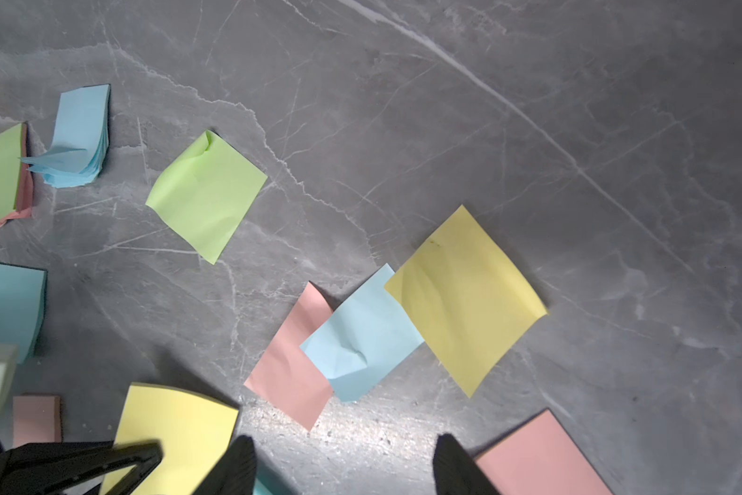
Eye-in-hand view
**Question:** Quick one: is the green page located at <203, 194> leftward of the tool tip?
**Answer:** Yes

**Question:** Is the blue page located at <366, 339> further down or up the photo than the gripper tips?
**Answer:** Up

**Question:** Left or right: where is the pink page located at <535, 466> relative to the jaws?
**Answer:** Right

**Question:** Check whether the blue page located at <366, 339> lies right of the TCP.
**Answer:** Yes

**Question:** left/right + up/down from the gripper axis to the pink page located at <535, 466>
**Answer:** Right: 117 millimetres and down: 91 millimetres

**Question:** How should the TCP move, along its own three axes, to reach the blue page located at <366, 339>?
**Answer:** Right: 19 millimetres, down: 41 millimetres and forward: 104 millimetres

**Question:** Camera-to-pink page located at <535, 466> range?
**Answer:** Approximately 187 millimetres

